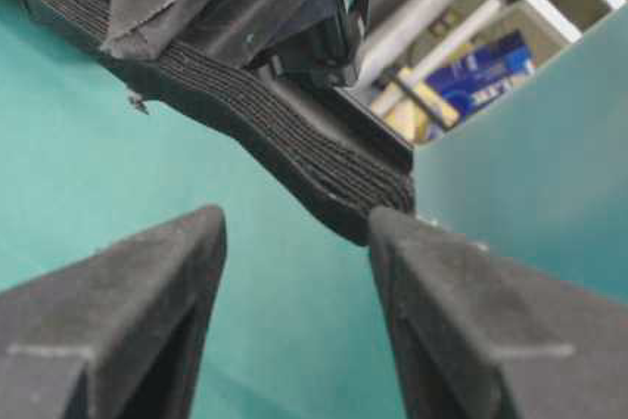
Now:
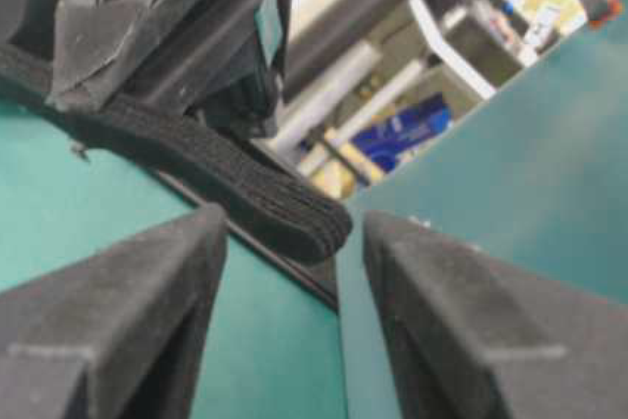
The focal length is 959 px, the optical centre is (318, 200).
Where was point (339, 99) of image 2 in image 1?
[414, 37]
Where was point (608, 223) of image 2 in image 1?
out of view
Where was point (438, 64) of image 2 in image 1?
[517, 1]
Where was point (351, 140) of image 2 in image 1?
[425, 80]
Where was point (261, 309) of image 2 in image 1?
[340, 256]
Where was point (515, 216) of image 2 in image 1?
[603, 165]
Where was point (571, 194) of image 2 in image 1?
out of view
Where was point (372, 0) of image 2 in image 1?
out of view
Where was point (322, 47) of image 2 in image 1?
out of view
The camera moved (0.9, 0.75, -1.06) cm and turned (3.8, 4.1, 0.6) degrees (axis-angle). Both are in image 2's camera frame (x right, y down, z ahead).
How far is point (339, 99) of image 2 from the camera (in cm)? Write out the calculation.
In image 1: (414, 37)
Lens distortion: small
Without the rotation = (414, 37) rotated by (-3.8, -4.1, -0.6) degrees = (343, 102)
Disparity in x = 343 - 339 = 4 px, too small to triangulate
Depth ≈ 258.8 cm
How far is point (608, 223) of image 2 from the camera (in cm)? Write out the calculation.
In image 1: out of view, so can't triangulate
Depth ≈ 66.0 cm
